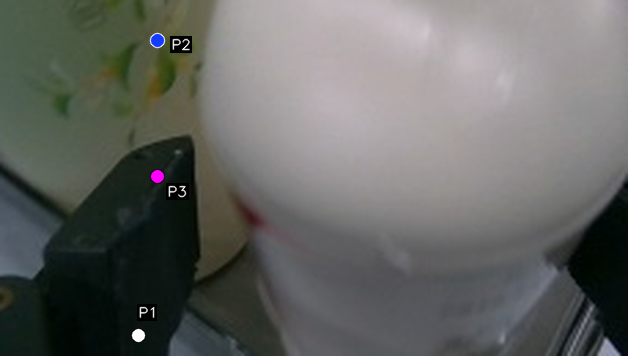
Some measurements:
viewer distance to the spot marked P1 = 7.6cm
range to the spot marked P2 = 14.4cm
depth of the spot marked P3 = 8.6cm
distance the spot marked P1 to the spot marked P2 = 8.8cm
